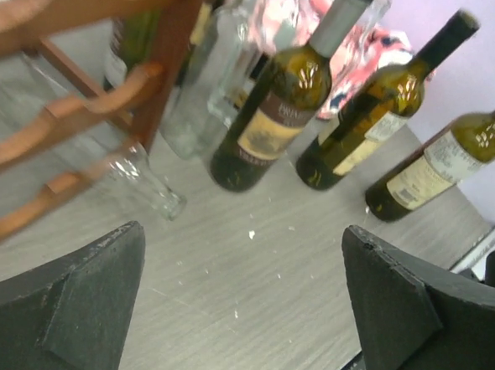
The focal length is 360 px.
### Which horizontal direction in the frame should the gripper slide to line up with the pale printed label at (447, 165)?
Right

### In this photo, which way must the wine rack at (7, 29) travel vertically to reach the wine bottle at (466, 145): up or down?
Down

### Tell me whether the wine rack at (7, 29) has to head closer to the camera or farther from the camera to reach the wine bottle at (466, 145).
Farther

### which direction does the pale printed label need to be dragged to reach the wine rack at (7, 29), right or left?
Left

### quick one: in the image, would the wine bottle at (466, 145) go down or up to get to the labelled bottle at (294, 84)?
Up

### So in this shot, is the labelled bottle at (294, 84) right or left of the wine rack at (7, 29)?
Right

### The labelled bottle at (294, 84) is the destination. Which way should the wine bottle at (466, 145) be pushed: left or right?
Left

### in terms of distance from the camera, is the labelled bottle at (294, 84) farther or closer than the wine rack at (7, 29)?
Farther

